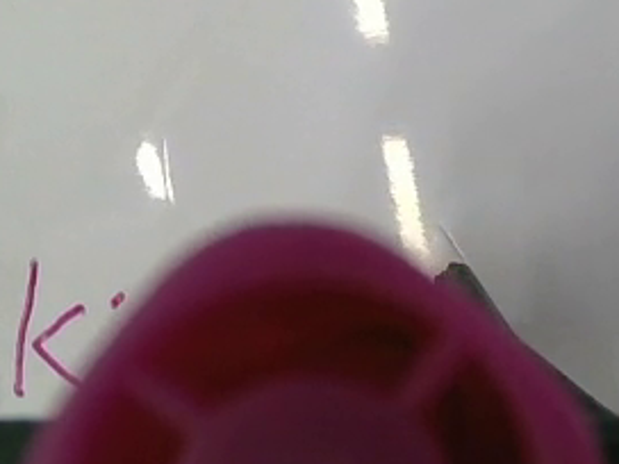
Question: how far away is the spot at (542, 28) from the camera in this shot
I need it in cm.
Answer: ~16.6 cm

Question: Determine the distance from the spot at (438, 53) to the spot at (180, 194). I need it in cm.
Answer: ~7.5 cm

Question: The spot at (392, 458) or the spot at (292, 146): which one is farther away from the camera?
Answer: The spot at (292, 146)

Question: How far away does the spot at (180, 194) sit from the point where this was shot in cm?
Answer: ~22.0 cm

